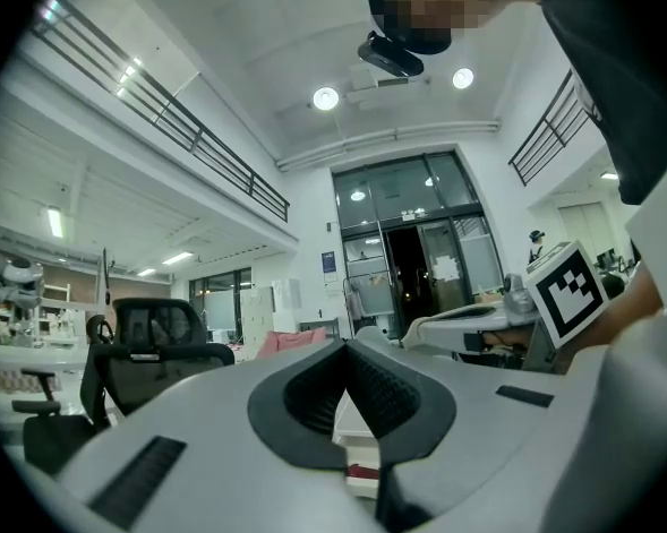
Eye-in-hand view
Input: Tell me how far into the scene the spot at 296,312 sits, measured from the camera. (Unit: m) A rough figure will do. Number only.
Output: 3.81
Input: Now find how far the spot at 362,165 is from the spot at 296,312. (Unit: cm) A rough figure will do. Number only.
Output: 444
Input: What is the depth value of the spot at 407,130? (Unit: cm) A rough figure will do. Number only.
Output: 359
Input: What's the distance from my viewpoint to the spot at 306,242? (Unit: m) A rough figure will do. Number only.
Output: 4.31
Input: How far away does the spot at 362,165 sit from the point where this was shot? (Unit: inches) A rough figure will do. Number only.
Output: 179
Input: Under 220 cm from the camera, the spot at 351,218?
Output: nope
